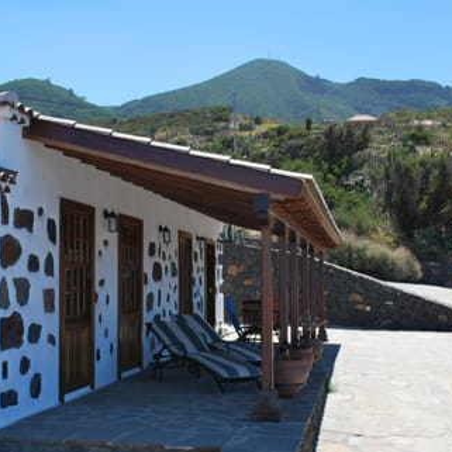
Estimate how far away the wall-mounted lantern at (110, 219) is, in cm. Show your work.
Edge pixels: (111, 210), (111, 232)
True size ≈ 26.3 cm
Size in the image = 232 - 210 = 22 px
Focal length ≈ 770 px
Depth = focal length · true size / size in the image = 770 · 26.3 / 22 = 920.5 cm
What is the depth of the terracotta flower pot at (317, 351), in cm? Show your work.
Edge pixels: (314, 340), (316, 362)
True size ≈ 33.5 cm
Size in the image = √((316 - 314)² + (362 - 340)²) = 22 px
Depth = focal length · true size / size in the image = 770 · 33.5 / 22 = 1172.5 cm
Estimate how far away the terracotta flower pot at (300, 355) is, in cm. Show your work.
Edge pixels: (289, 355), (314, 355)
True size ≈ 28.6 cm
Size in the image = 314 - 289 = 25 px
Depth = focal length · true size / size in the image = 770 · 28.6 / 25 = 880.9 cm
